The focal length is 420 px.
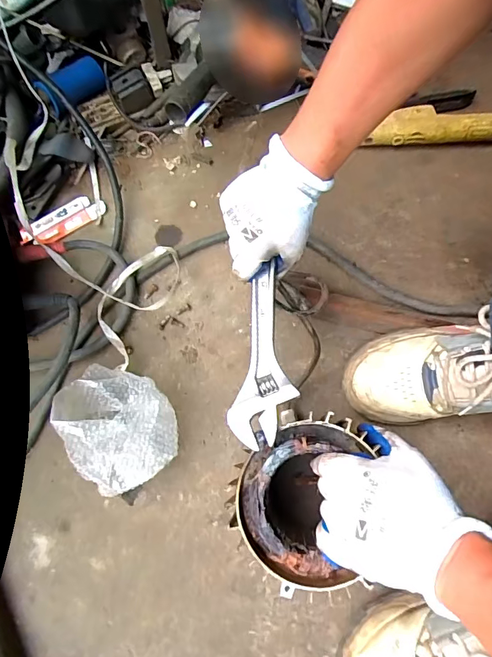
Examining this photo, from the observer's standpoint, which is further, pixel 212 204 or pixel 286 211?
pixel 212 204

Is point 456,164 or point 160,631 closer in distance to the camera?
point 160,631

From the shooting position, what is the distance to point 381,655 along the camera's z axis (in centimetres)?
39.9

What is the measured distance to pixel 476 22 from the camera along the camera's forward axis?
11.26 inches

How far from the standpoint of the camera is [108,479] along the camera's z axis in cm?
47.5

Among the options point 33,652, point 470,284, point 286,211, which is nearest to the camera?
point 286,211

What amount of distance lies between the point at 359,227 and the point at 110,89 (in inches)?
15.66

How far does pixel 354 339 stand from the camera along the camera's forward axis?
54.6cm

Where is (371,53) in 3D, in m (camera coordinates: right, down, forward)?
(0.091, -0.200, 0.307)

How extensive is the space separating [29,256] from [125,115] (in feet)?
0.794

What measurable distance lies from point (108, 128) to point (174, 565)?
57.0 centimetres

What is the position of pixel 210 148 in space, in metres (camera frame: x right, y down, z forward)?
(-0.051, -0.263, 0.615)

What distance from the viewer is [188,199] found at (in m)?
0.601

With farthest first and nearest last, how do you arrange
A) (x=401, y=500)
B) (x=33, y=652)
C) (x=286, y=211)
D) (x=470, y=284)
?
(x=470, y=284), (x=33, y=652), (x=286, y=211), (x=401, y=500)

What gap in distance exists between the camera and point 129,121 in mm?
598

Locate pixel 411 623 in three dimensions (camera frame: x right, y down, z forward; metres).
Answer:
(0.159, 0.283, 0.405)

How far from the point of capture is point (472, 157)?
605 millimetres

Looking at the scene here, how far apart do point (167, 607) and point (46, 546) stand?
153 millimetres

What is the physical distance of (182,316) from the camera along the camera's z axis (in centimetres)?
55.7

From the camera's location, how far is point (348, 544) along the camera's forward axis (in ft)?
1.062

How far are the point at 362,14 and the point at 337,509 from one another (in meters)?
0.368

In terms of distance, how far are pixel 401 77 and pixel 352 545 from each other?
356 millimetres

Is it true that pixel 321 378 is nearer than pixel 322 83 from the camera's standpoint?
No
